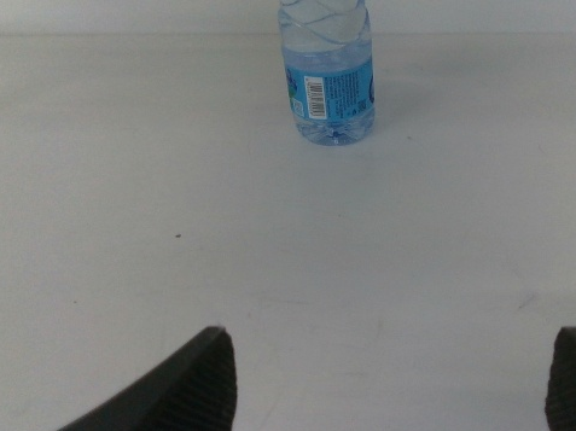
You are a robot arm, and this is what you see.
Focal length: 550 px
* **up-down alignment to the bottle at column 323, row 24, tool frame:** up by 6.4 cm
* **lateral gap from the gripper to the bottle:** left by 3.6 cm
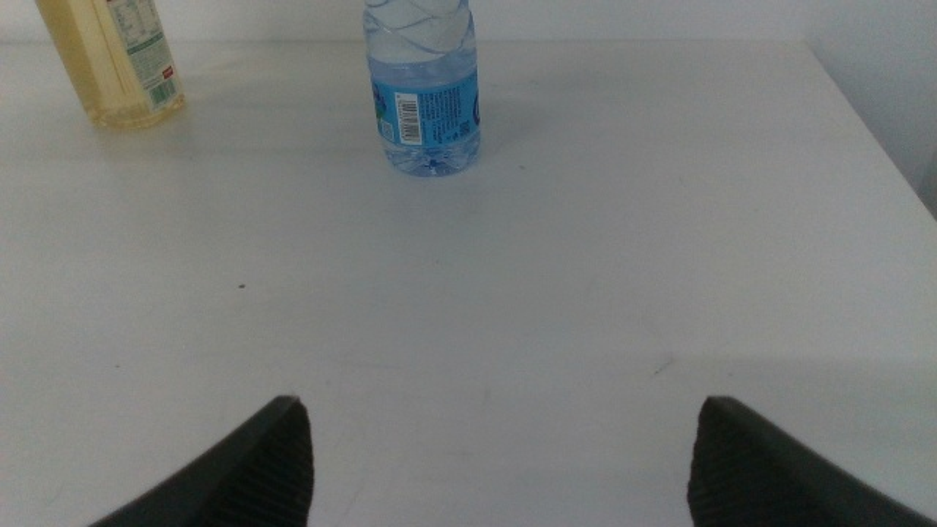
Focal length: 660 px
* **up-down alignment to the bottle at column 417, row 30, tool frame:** up by 6.4 cm
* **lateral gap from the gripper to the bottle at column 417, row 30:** left by 3.6 cm
